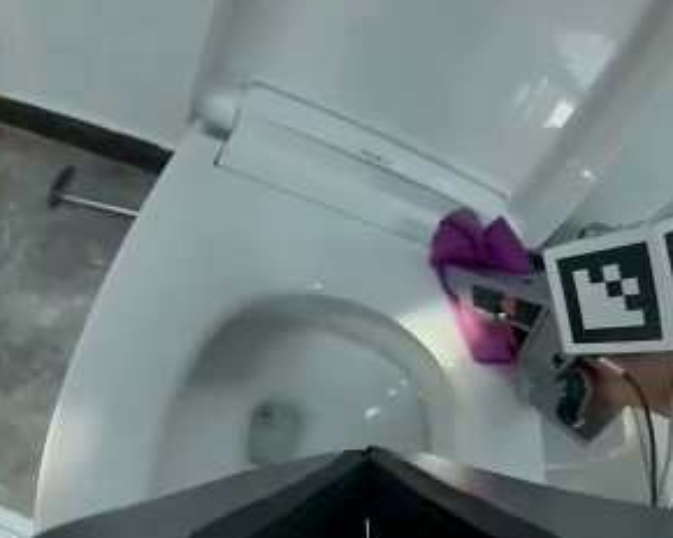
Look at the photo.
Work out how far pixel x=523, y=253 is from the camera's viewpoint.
Depth: 26.1cm.
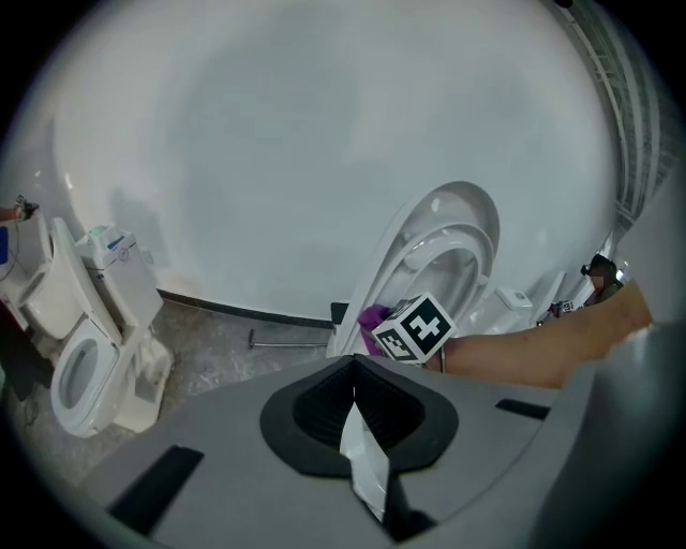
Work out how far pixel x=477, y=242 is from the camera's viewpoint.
Depth: 32.5cm.
